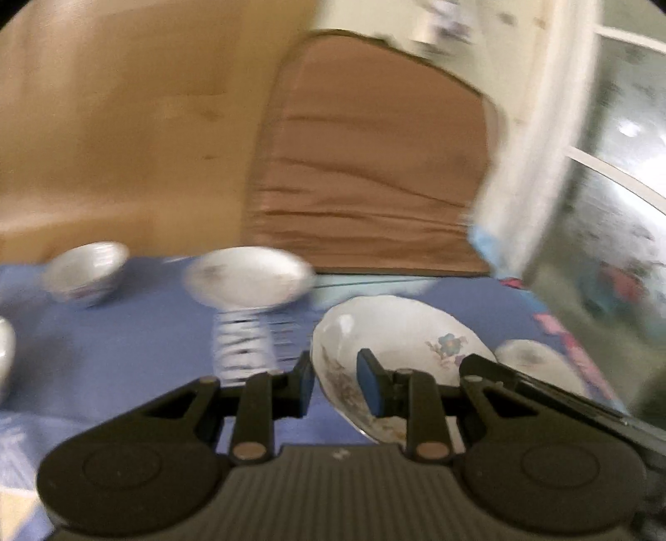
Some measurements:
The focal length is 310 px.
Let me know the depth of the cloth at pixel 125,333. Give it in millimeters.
208 millimeters

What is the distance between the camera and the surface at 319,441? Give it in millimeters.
172 millimeters

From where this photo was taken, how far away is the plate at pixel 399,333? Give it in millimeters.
186 millimeters

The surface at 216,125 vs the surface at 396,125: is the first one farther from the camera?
no

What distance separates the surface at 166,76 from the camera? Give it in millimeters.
254 millimeters

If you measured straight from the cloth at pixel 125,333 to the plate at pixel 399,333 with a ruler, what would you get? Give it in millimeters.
214 millimeters

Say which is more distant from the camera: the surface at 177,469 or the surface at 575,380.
the surface at 575,380

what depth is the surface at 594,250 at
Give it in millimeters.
388 millimeters

